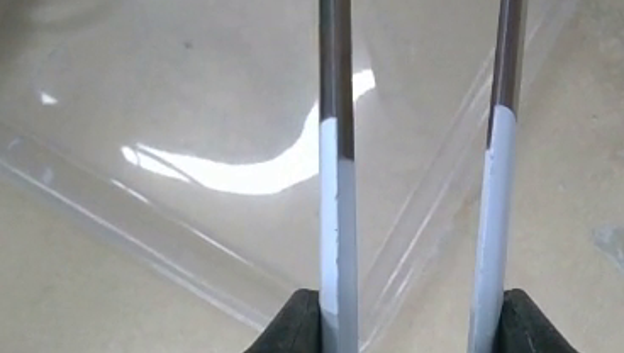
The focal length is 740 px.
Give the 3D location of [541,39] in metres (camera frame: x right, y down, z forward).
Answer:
(0.099, -0.059, 0.307)

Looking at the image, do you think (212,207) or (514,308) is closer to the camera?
(514,308)

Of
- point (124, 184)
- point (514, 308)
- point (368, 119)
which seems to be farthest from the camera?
point (124, 184)

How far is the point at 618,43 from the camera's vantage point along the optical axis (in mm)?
299

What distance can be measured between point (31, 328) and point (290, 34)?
7.49 inches

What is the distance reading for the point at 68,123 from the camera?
0.36 metres

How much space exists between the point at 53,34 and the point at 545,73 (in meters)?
0.22

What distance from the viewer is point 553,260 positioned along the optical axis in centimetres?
31.0

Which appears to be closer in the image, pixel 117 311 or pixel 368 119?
pixel 368 119

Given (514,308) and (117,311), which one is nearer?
(514,308)

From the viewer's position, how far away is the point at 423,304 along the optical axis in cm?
32.6

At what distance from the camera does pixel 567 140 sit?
1.006 ft

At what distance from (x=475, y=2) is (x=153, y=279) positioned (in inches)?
7.65

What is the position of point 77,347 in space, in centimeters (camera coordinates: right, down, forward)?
(-11.2, 8.3, 36.8)

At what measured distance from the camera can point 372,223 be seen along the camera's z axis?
329mm

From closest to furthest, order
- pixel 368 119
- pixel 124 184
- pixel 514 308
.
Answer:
pixel 514 308, pixel 368 119, pixel 124 184

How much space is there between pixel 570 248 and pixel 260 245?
140 millimetres

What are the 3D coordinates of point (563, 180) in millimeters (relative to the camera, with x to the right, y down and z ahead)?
(110, 2, 308)

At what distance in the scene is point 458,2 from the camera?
31.5 cm

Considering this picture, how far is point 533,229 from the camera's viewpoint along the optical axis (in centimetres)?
31.2

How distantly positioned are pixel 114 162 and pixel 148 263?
0.05 meters

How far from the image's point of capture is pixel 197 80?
1.134ft

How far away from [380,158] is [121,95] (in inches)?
4.86
